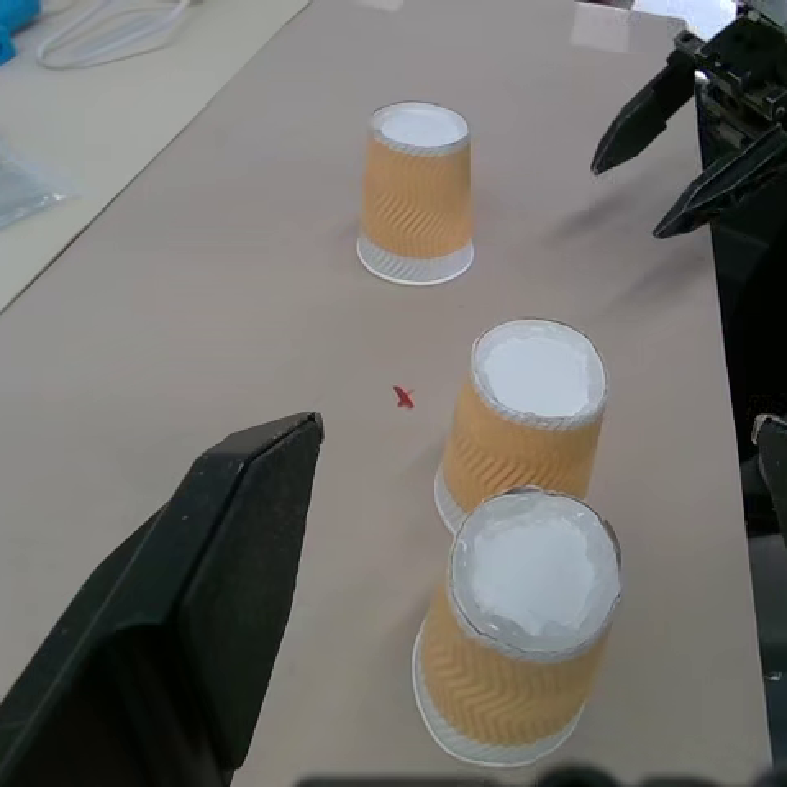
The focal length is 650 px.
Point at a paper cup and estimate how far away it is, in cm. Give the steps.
Location: (415, 222)
Opposite edges: (415, 102), (415, 284)
Span in pixels = 284 − 102 = 182 px
Real span ≈ 10.0 cm
Distance from the camera = focal length × real span / span in pixels = 650 × 10.0 / 182 = 35.7 cm
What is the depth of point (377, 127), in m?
0.34
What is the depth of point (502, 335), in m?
0.24
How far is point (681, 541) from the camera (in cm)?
28.9
